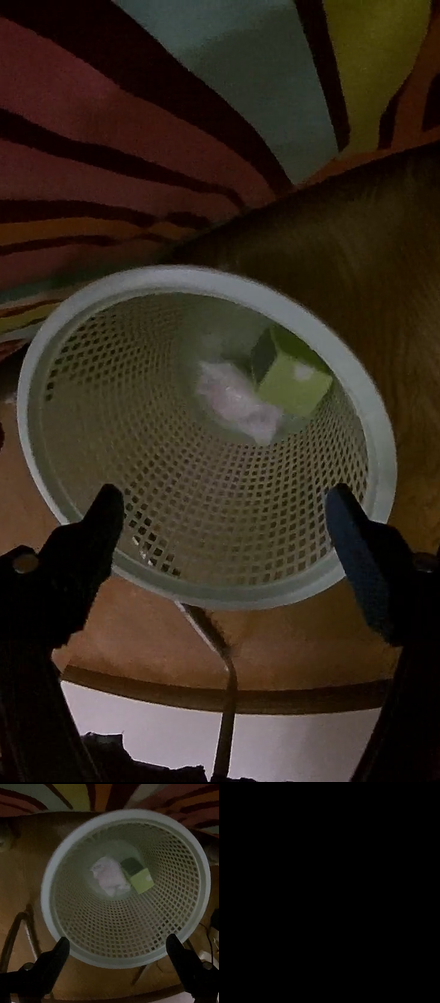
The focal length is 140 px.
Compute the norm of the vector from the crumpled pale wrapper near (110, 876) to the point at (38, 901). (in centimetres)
around 24.0 cm
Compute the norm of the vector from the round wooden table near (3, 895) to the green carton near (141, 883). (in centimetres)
around 43.9 cm
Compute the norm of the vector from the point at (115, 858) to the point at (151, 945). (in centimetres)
around 23.8 cm
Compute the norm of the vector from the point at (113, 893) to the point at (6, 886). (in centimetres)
around 35.4 cm
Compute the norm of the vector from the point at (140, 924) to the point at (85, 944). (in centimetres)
around 13.8 cm
